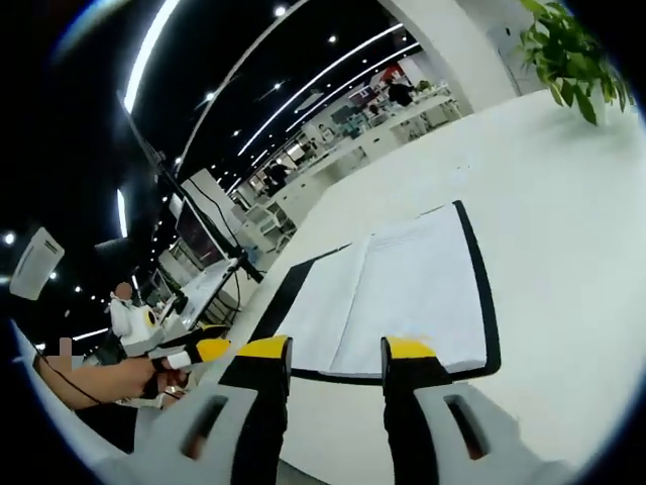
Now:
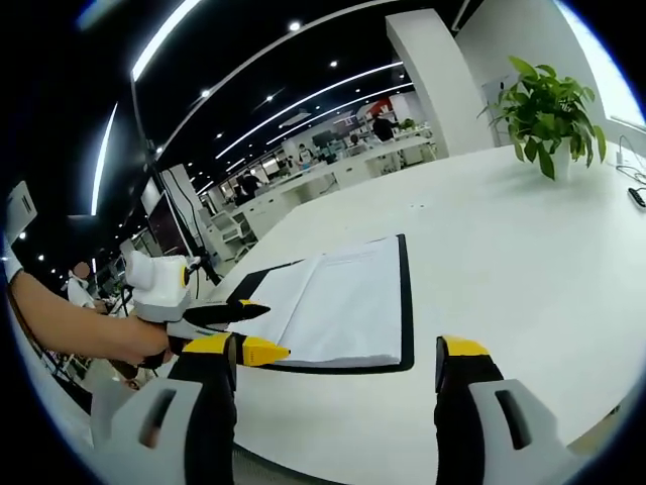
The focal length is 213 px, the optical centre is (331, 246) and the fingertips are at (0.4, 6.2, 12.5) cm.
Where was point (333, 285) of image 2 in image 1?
[393, 270]
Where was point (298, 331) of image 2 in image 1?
[361, 331]
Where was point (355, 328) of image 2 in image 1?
[431, 319]
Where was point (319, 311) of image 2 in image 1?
[382, 304]
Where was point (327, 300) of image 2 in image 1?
[389, 289]
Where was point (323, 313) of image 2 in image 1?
[388, 306]
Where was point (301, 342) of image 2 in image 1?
[366, 344]
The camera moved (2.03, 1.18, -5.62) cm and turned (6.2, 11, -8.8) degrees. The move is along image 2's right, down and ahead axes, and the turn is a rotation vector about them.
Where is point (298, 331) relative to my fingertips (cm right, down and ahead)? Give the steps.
Same point in image 1: (361, 331)
Lens distortion: small
With the camera's turn undone = (361, 331) rotated by (-6.2, -11, 8.8) degrees = (305, 359)
Disparity in y = 359 - 331 = 28 px
Pixels from centre = 359 - 246 = 113 px
Depth = (focal length * move down - pixels from centre * move ahead) / disparity = (213 * 1.18 - 113 * (-5.62)) / 28 = (251.34 - (-635.06)) / 28 = 886.4 / 28 = 31.7 cm
Right of the camera ~ -5.3 cm
Down from the camera ~ 13.4 cm
Offset = (right, down, depth) - fingertips = (-5.3, 13.4, 31.7) - (0.4, 6.2, 12.5) = (-5.7, 7.2, 19.2) cm
Between the fingers? no
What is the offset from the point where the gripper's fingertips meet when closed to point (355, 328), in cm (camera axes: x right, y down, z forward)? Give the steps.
Same point in image 1: (431, 319)
Lens distortion: too large to triangulate
Depth ~ 27.3 cm
Right of the camera ~ 3.3 cm
Down from the camera ~ 11.1 cm
Offset = (right, down, depth) - fingertips = (3.3, 11.1, 27.3) - (0.4, 6.2, 12.5) = (2.9, 4.9, 14.8) cm
Between the fingers? no
